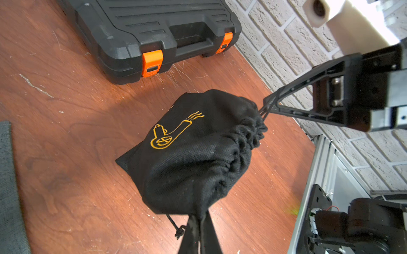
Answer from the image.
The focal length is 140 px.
Weighing the surface at (141,85) against the surface at (267,168) for camera distance, the nearer is the surface at (141,85).
The range from the camera to the surface at (269,187) is 350 mm.
The distance of the surface at (115,227) from the surface at (141,85) is about 233 mm.
The z-distance from the camera to the surface at (115,227) is 203 mm.
The actual distance between the surface at (82,103) and the surface at (269,187) is close to 420 mm.
The photo places the surface at (87,73) at a depth of 255 mm.
The distance from the camera to the surface at (82,103) is 237 mm.
